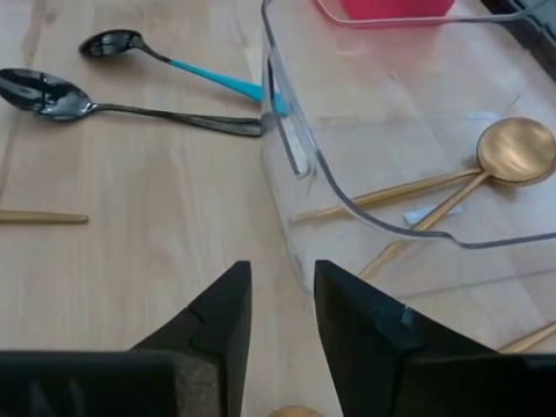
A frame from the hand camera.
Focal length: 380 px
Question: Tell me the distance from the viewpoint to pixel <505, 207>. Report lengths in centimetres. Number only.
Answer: 28.9

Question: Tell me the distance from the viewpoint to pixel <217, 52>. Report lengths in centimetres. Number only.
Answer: 34.3

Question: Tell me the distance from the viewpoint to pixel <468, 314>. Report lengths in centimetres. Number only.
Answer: 23.6

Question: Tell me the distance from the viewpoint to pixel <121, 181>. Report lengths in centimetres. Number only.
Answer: 24.9

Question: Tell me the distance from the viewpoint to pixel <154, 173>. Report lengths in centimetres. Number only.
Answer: 25.8

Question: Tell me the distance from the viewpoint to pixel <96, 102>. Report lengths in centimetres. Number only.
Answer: 28.7

